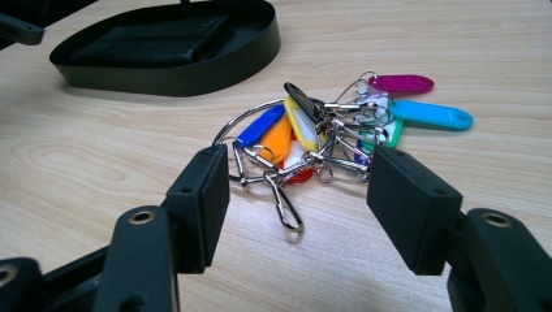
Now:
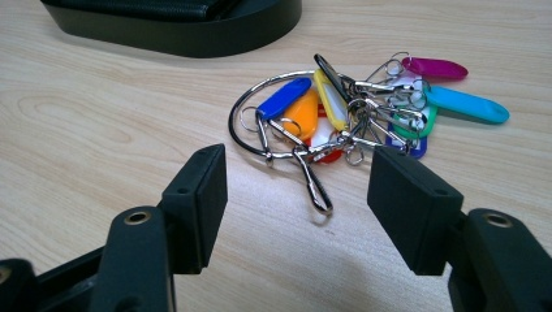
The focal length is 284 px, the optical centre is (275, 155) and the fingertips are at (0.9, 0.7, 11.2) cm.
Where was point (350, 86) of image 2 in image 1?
[321, 108]
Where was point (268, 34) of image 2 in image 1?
[249, 68]
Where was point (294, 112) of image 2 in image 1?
[270, 138]
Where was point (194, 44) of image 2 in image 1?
[183, 85]
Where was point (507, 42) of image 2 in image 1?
[472, 51]
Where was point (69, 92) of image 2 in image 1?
[73, 139]
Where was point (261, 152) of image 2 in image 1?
[237, 179]
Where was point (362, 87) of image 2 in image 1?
[332, 108]
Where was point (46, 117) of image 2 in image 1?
[52, 164]
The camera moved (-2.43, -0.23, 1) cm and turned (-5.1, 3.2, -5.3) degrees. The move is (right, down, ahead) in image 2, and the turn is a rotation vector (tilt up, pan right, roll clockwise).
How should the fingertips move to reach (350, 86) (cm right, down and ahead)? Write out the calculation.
Same point in image 1: (321, 108)
Lens distortion: small
Corrected for the turn = (321, 108) rotated by (5.1, -3.2, 5.3) degrees = (311, 86)
Parallax in x = 311 - 350 = -39 px
Pixels from centre = 311 - 275 = 36 px
Depth = (focal length · move right - pixels from centre · move ahead) / parallax = (284 · (-2.43) - 36 · 1) / (-39) = (-690.12 - 36) / (-39) = -726.12 / (-39) = 18.6 cm
Right of the camera = (x - centre x) · depth / focal length = (350 - 275) · 18.6 / 284 = 4.9 cm
Down from the camera = (y - centre y) · depth / focal length = (86 - 155) · 18.6 / 284 = -4.5 cm
From the fingertips = (right, down, depth) - fingertips = (4.9, -4.5, 18.6) - (0.9, 0.7, 11.2) = (4.0, -5.2, 7.4) cm
Between the fingers? no
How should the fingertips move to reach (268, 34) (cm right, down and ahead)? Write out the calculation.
Same point in image 1: (249, 68)
Lens distortion: small
Corrected for the turn = (249, 68) rotated by (5.1, -3.2, 5.3) degrees = (241, 36)
Parallax in x = 241 - 268 = -27 px
Pixels from centre = 241 - 275 = -34 px
Depth = (focal length · move right - pixels from centre · move ahead) / parallax = (284 · (-2.43) - (-34) · 1) / (-27) = (-690.12 - (-34)) / (-27) = -656.12 / (-27) = 24.3 cm
Right of the camera = (x - centre x) · depth / focal length = (268 - 275) · 24.3 / 284 = -0.6 cm
Down from the camera = (y - centre y) · depth / focal length = (34 - 155) · 24.3 / 284 = -10.4 cm
From the fingertips = (right, down, depth) - fingertips = (-0.6, -10.4, 24.3) - (0.9, 0.7, 11.2) = (-1.5, -11.1, 13.1) cm
Between the fingers? no
